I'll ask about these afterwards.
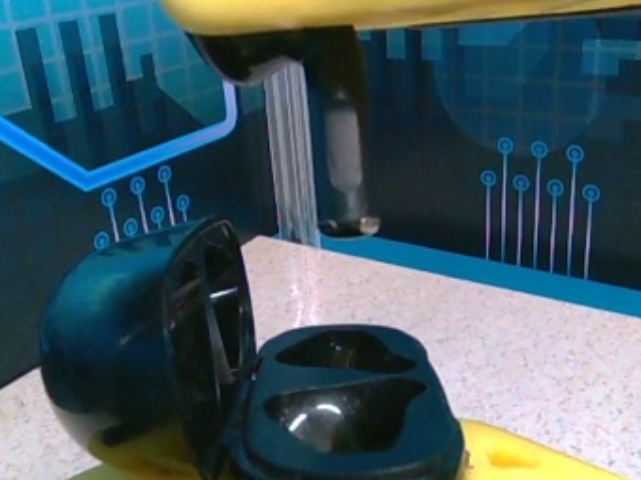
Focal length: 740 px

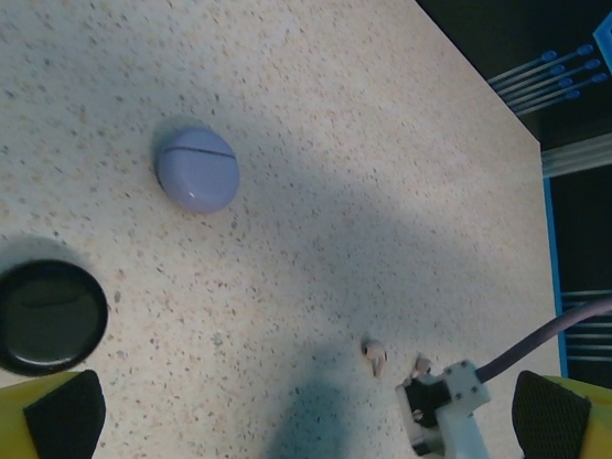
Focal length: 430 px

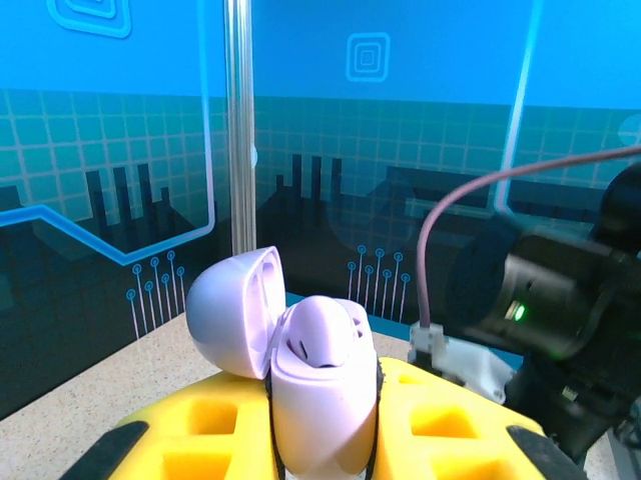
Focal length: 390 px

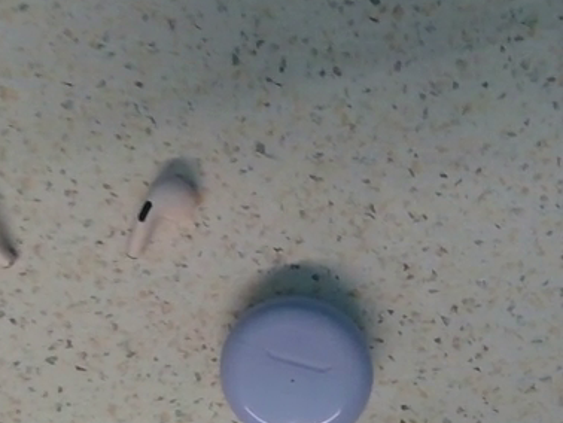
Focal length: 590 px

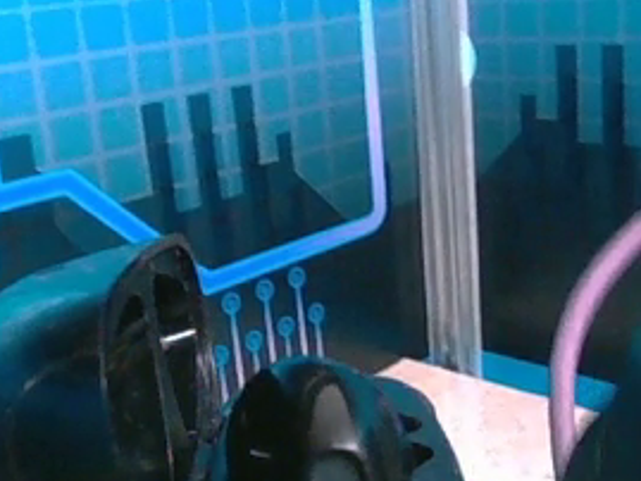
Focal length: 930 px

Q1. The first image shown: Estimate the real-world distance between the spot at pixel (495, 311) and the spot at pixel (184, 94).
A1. roughly 389 millimetres

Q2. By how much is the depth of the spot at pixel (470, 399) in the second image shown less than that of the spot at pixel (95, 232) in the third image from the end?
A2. 354 millimetres

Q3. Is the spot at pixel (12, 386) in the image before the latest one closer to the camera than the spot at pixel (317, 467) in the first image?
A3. no

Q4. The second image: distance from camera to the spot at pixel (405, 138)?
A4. roughly 447 millimetres

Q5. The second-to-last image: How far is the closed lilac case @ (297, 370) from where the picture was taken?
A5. roughly 180 millimetres

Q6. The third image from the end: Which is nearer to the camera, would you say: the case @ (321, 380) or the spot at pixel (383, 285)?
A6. the case @ (321, 380)

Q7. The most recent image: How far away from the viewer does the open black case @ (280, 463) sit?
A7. roughly 63 millimetres

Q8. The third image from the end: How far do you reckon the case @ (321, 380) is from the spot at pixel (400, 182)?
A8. roughly 652 millimetres

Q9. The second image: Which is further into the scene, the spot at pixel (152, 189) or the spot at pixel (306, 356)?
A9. the spot at pixel (306, 356)

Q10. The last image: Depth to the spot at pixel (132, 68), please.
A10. roughly 660 millimetres

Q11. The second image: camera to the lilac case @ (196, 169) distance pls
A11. roughly 236 millimetres

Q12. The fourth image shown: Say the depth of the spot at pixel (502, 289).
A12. roughly 195 millimetres

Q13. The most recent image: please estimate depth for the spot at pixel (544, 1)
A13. roughly 796 millimetres

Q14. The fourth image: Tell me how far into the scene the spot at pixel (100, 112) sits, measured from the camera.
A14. roughly 205 millimetres

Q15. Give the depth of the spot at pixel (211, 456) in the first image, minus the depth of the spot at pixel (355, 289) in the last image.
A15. -791 millimetres

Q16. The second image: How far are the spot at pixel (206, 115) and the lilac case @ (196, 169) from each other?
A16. roughly 54 millimetres

